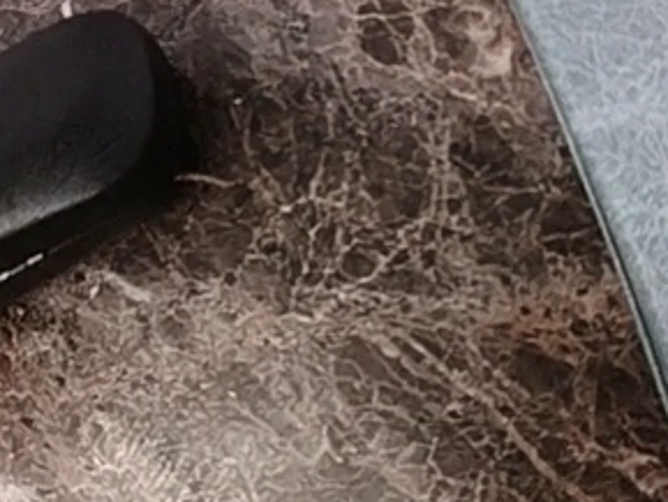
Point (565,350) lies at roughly 0.159 meters from the camera.
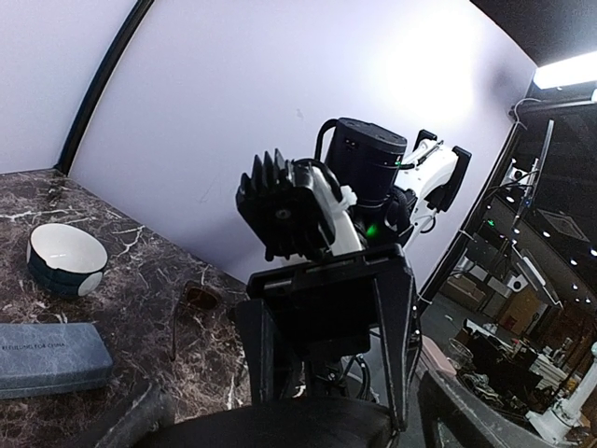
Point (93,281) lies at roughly 0.337 meters from the camera.
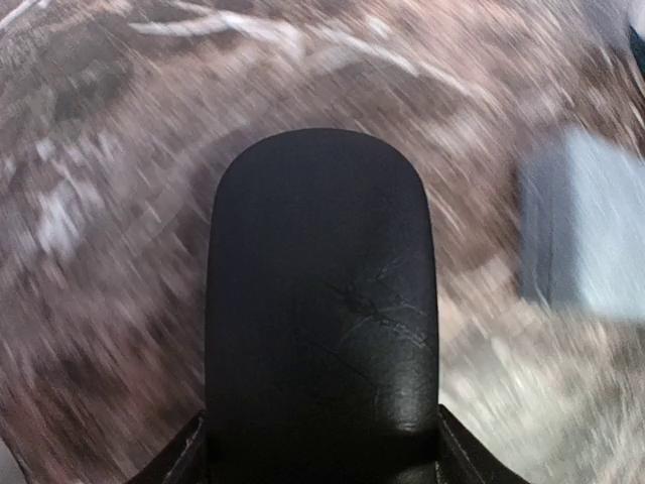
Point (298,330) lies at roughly 0.076 meters from the camera.
